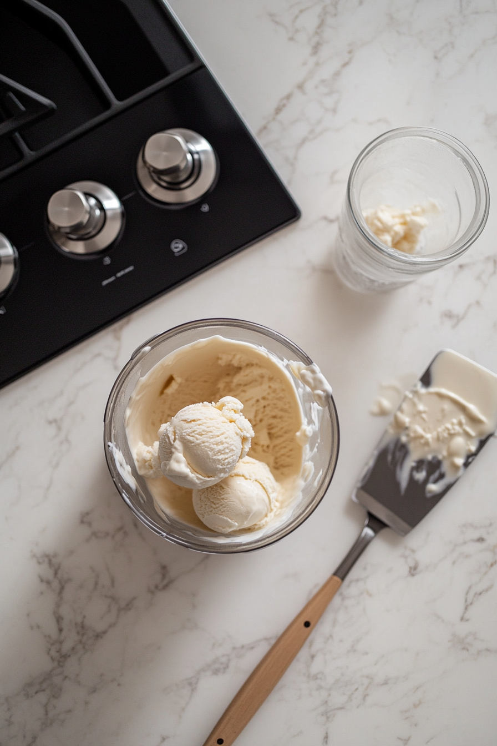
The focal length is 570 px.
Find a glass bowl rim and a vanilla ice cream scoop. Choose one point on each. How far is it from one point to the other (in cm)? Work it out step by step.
Glass bowl rim: pixel (197, 326), depth ≈ 33.9 cm
Vanilla ice cream scoop: pixel (204, 442), depth ≈ 29.5 cm
Difference in the image plane ≈ 6.4 cm
Depth difference = 33.9 − 29.5 = 4.4 cm
Total distance = √(difference in the image plane² + depth difference²) = √(6.4² + 4.4²) = 7.8 cm
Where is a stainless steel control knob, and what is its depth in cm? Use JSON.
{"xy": [177, 166], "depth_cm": 35.6}
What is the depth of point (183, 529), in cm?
33.6
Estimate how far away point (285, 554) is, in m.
0.38
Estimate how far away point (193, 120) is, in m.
0.38
